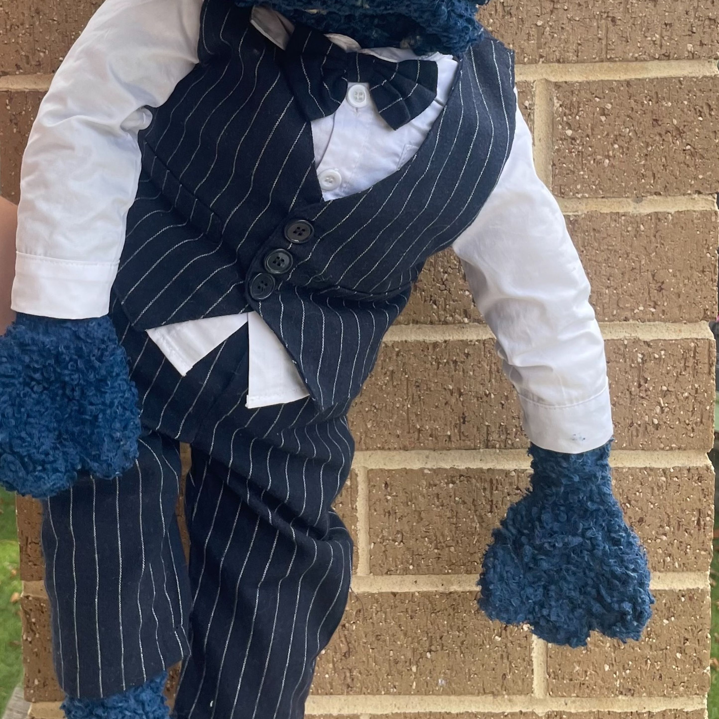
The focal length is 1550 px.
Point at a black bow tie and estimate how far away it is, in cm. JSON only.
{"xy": [343, 68], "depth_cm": 85.6}
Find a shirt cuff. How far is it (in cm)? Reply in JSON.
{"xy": [61, 287], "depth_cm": 81.7}
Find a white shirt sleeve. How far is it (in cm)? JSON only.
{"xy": [98, 139], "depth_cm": 84.1}
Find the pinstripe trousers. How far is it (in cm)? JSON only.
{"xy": [228, 565], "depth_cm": 88.8}
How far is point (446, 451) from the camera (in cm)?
108.1
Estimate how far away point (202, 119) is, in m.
0.87
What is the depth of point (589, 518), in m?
0.95
